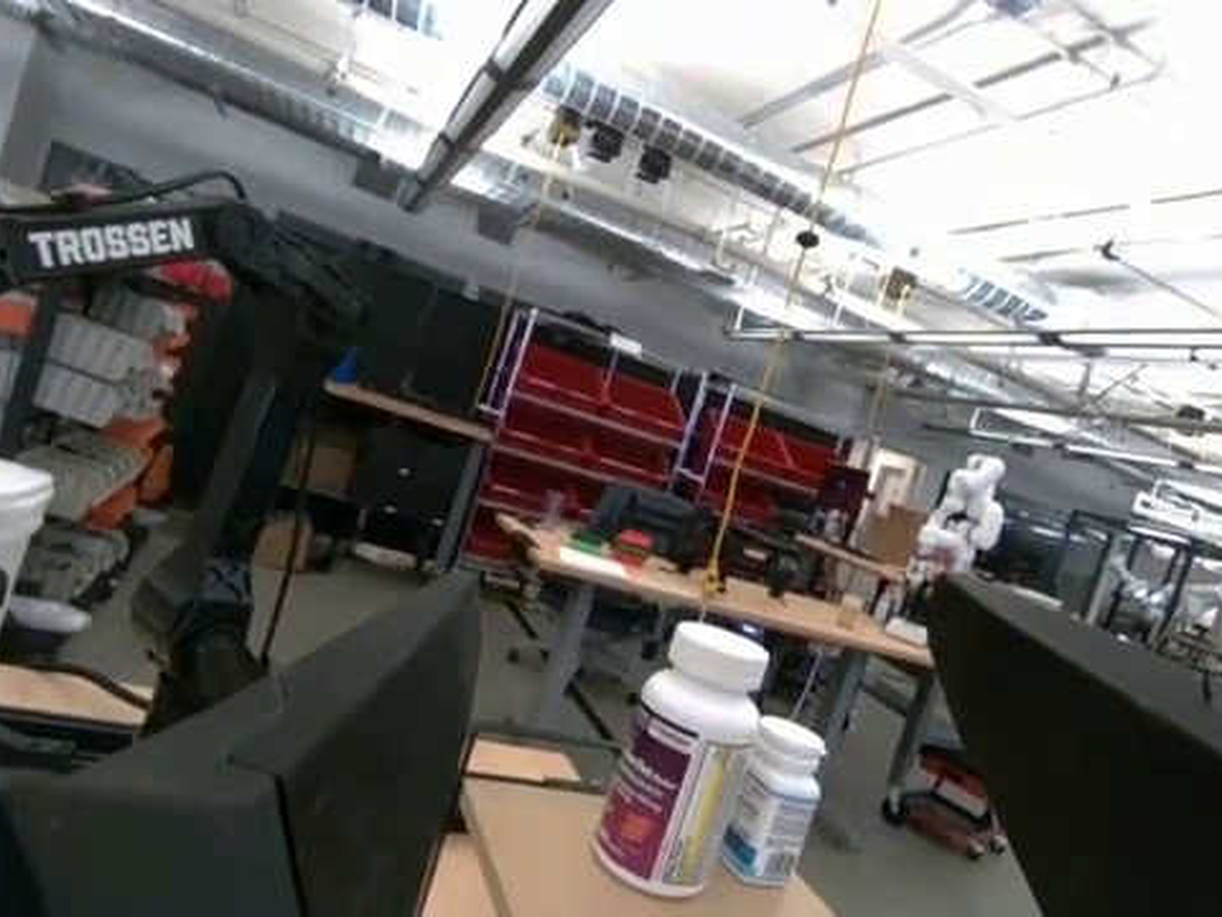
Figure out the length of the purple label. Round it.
8 cm
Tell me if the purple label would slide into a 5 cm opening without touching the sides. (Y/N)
Y
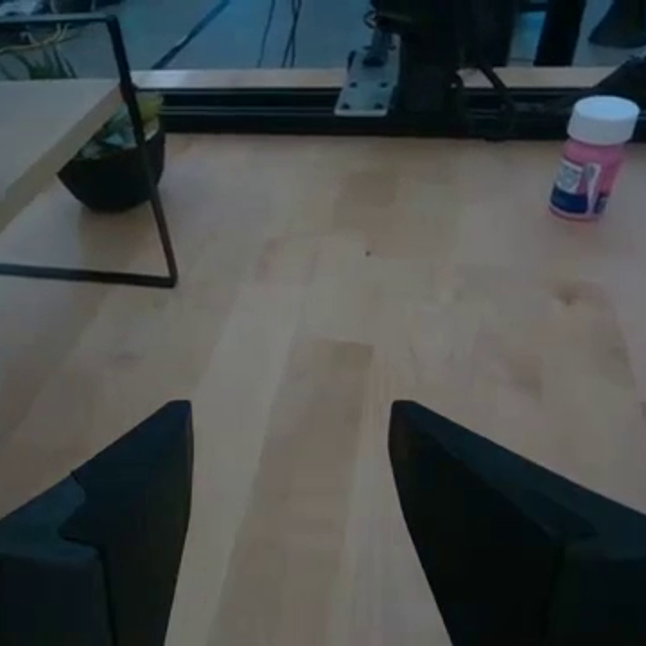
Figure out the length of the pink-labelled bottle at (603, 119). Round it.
8 cm
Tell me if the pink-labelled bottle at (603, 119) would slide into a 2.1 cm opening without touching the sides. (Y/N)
N
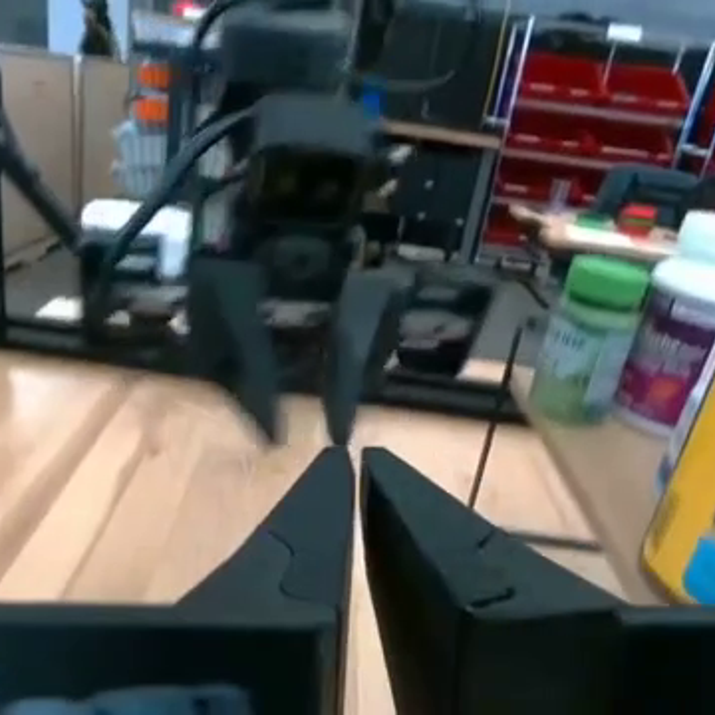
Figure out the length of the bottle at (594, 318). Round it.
10 cm
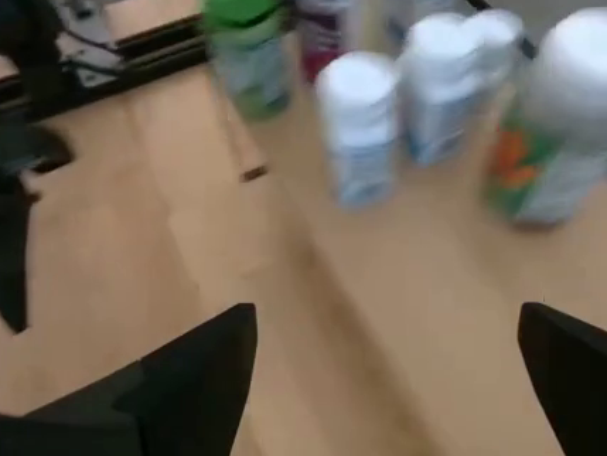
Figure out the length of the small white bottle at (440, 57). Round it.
9 cm
